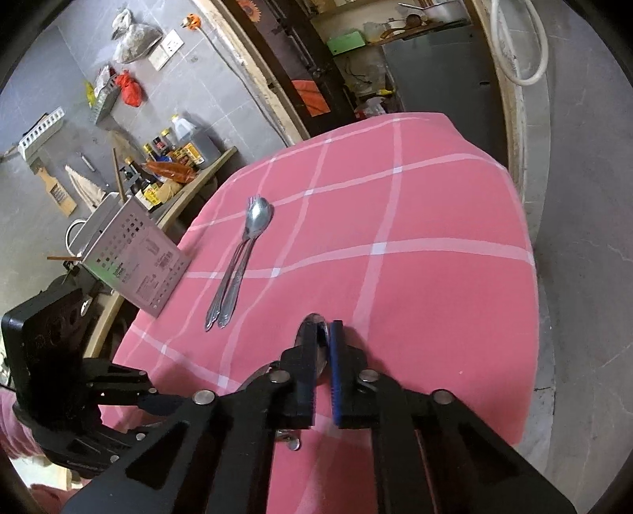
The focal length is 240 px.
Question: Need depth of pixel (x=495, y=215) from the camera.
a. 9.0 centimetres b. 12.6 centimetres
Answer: b. 12.6 centimetres

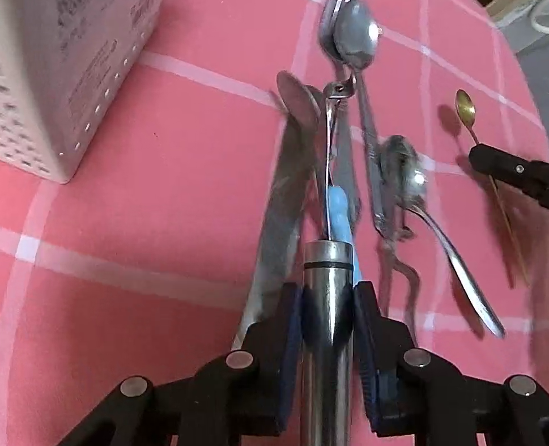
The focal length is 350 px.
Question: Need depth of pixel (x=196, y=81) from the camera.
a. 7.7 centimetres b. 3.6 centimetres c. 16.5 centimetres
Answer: c. 16.5 centimetres

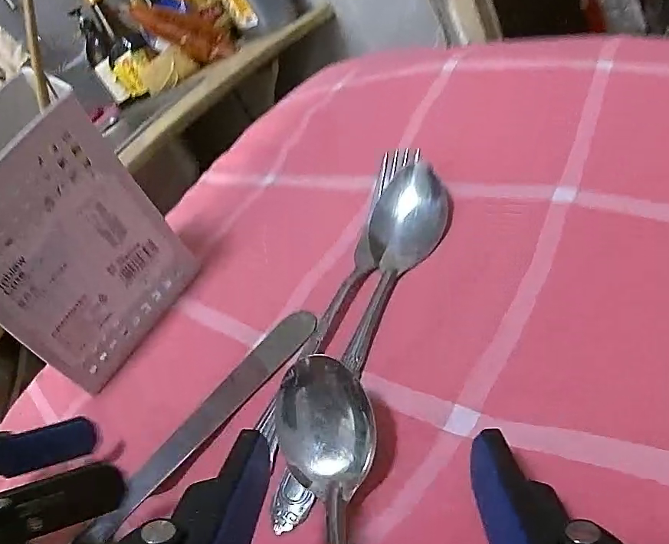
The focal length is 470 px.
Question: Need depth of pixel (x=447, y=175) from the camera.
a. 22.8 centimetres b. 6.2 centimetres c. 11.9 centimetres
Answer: a. 22.8 centimetres

